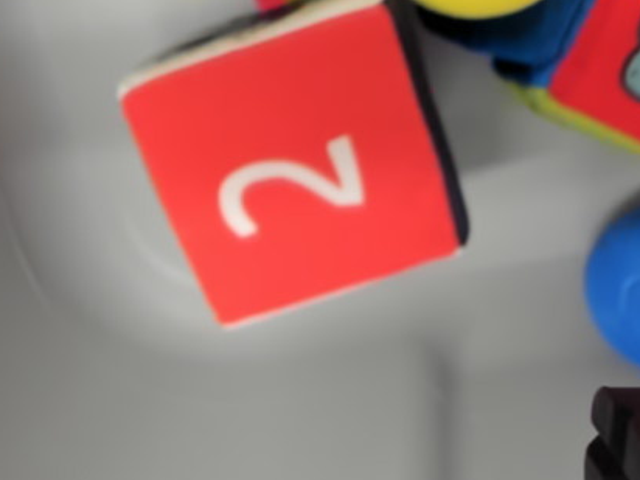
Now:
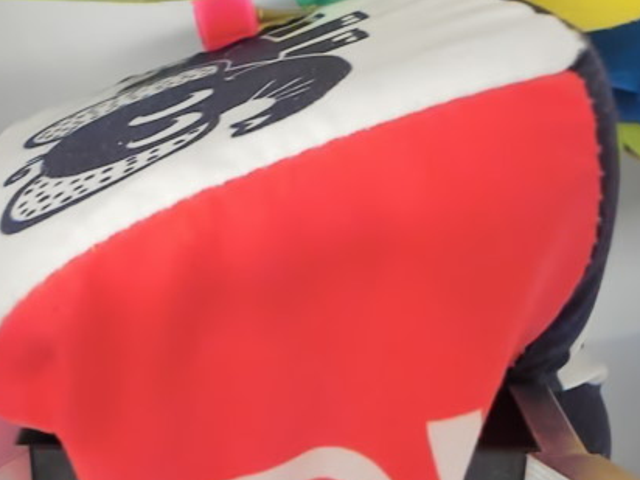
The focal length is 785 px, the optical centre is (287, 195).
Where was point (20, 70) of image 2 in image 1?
[76, 40]
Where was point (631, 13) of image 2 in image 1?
[518, 2]
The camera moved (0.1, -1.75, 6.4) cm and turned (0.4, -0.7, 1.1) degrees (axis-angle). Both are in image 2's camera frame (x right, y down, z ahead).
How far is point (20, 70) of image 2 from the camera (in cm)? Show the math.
Same point in image 1: (76, 40)
Lens distortion: small
With the camera's turn undone = (76, 40) rotated by (-0.4, 0.7, -1.1) degrees = (84, 50)
Parallax in x = 84 - 20 = 64 px
Pixels from centre = 84 - 287 = -203 px
Depth = (focal length * move right - pixels from centre * move ahead) / parallax = (785 * 0.1 - (-203) * 6.4) / 64 = (78.5 - (-1299.2)) / 64 = 1377.7 / 64 = 21.5 cm
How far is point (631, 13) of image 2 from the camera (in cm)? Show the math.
Same point in image 1: (518, 2)
Lens distortion: small
With the camera's turn undone = (518, 2) rotated by (-0.4, 0.7, -1.1) degrees = (524, 3)
Parallax in x = 524 - 631 = -107 px
Pixels from centre = 524 - 287 = 237 px
Depth = (focal length * move right - pixels from centre * move ahead) / parallax = (785 * 0.1 - 237 * 6.4) / (-107) = (78.5 - 1516.8) / (-107) = -1438.3 / (-107) = 13.4 cm
